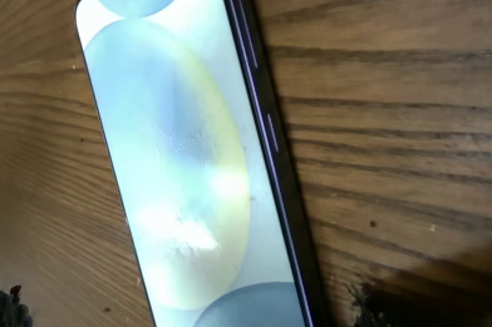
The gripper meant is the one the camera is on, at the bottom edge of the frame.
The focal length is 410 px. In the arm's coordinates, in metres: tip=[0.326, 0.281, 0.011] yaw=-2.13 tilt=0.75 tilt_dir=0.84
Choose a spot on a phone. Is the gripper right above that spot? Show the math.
Phone: at (165, 15)
Spot straight below the gripper: (258, 269)
Gap right in the image ≈ -0.037 m
Gap up in the image ≈ 0.067 m
Image right, in the arm's axes = (cos(yaw), sin(yaw)) = (cos(-2.13), sin(-2.13)) = (-0.531, -0.848)
Image up, in the arm's axes = (-sin(yaw), cos(yaw)) = (0.848, -0.531)
Move = gap right × image right + gap up × image up = -0.037 × (-0.531, -0.848) + 0.067 × (0.848, -0.531) = (0.076, -0.004) m
Goal = tip + move = (0.326, 0.281) + (0.076, -0.004) = (0.402, 0.277) m
Distance to move = √(0.076² + (-0.004)²) = 0.076 m
Lined up (within 0.02 m)? 0.076 ≥ 0.02, so no
